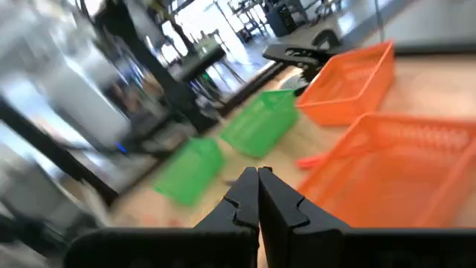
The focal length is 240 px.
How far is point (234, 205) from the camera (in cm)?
6.9
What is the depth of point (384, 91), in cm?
37.3
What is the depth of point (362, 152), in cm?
27.0
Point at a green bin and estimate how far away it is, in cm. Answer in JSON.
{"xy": [275, 119], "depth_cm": 44.6}
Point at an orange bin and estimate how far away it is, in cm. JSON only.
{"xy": [343, 83], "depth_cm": 46.0}
